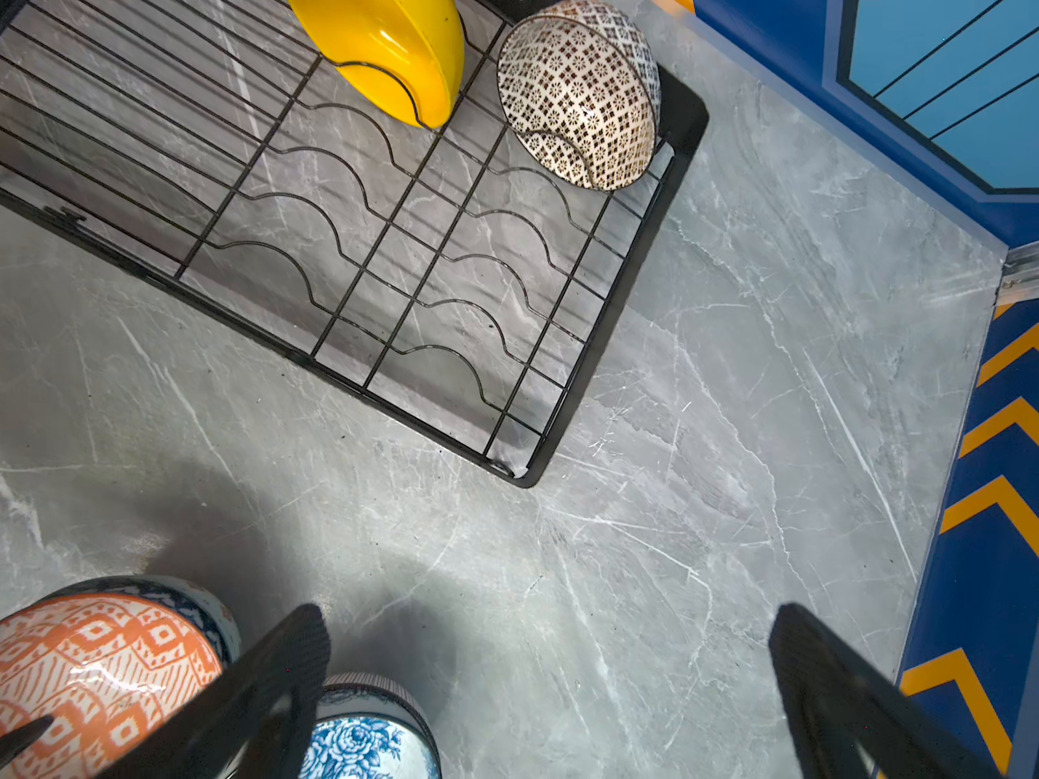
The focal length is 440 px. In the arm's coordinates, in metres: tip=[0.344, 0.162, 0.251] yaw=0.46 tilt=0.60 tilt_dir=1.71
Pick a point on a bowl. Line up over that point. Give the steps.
Bowl: pixel (578, 69)
Spot straight below the gripper: (484, 481)
Offset right in the picture ≈ 0.045 m
Offset up in the picture ≈ 0.228 m
Picture right, in the arm's axes = (cos(yaw), sin(yaw)) = (cos(0.46), sin(0.46)) = (0.896, 0.444)
Picture up, in the arm's axes = (-sin(yaw), cos(yaw)) = (-0.444, 0.896)
Move = offset right × picture right + offset up × picture up = 0.045 × (0.896, 0.444) + 0.228 × (-0.444, 0.896) = (-0.061, 0.224) m
Goal = tip + move = (0.344, 0.162) + (-0.061, 0.224) = (0.283, 0.386) m
Length of the move = √((-0.061)² + 0.224²) = 0.232 m
Lined up to begin with (within 0.02 m)? 0.232 ≥ 0.02, so no
